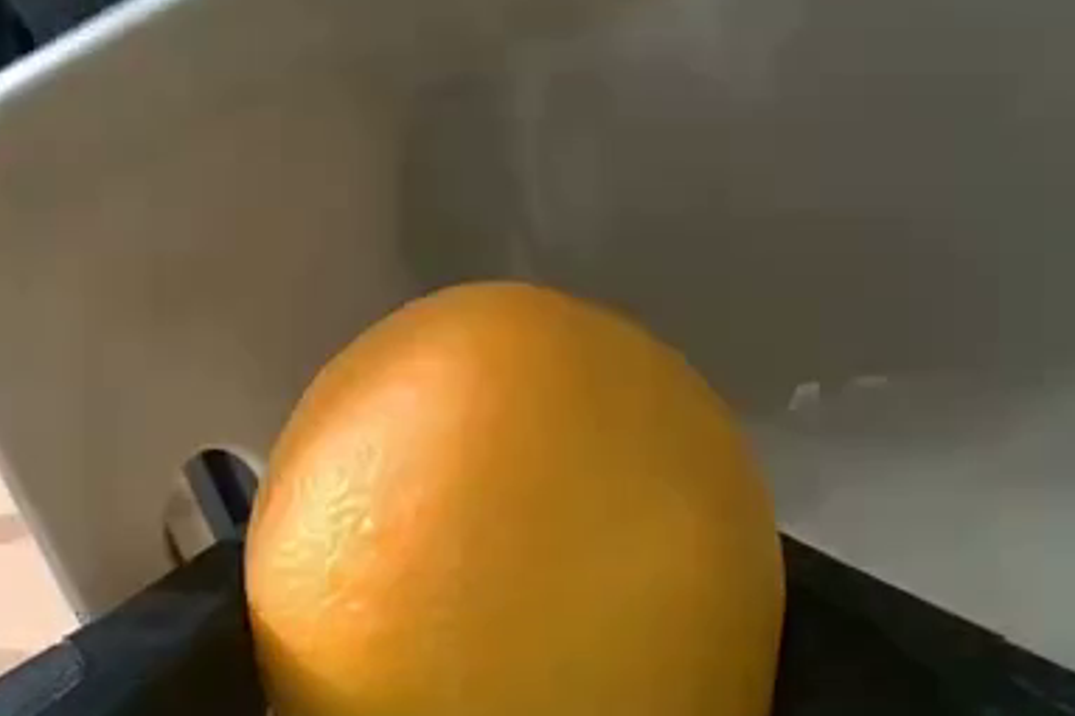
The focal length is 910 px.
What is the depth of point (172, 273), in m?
0.10
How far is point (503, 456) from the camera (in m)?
0.08
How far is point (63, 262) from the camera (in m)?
0.09
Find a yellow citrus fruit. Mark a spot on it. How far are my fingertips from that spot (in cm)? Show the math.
Where the fingertips would meet: pixel (507, 565), depth: about 11.0 cm
Yellow citrus fruit: pixel (517, 565), depth: about 7.6 cm
Ahead = object depth - fingertip depth = 7.6 - 11.0 = -3.4 cm
Right of the fingertips: about -0.2 cm
Down from the fingertips: about -0.6 cm
Total distance = sqrt(ahead^2 + right^2 + down^2) = sqrt((-3.4)^2 + (-0.2)^2 + (-0.6)^2) = 3.5 cm
